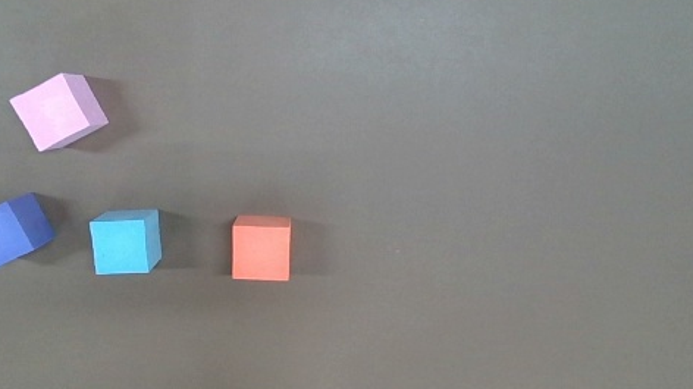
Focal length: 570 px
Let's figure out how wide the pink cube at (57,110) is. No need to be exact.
About 3 inches
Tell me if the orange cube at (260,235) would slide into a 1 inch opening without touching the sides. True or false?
False
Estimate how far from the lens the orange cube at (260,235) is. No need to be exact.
About 24 inches
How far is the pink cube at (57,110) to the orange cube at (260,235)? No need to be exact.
About 10 inches
